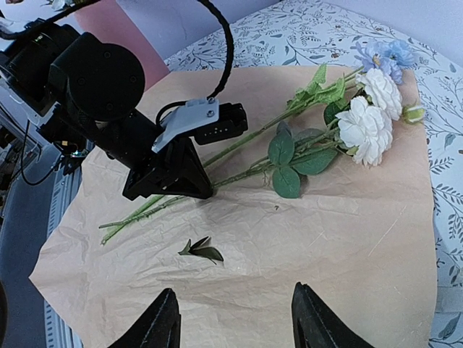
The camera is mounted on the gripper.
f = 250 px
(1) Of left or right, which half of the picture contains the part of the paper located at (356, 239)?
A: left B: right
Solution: B
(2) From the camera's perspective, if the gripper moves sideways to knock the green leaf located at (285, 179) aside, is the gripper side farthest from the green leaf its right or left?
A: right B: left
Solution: B
